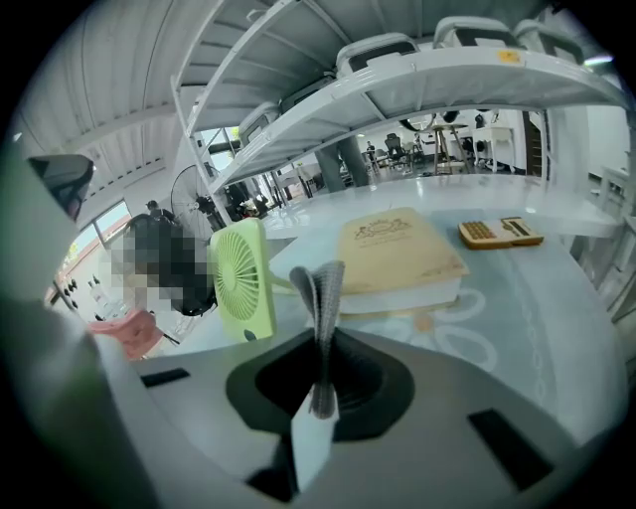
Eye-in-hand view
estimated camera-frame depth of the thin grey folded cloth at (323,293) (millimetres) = 100
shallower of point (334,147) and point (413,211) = point (413,211)
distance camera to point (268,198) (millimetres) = 4554
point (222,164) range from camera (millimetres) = 3602
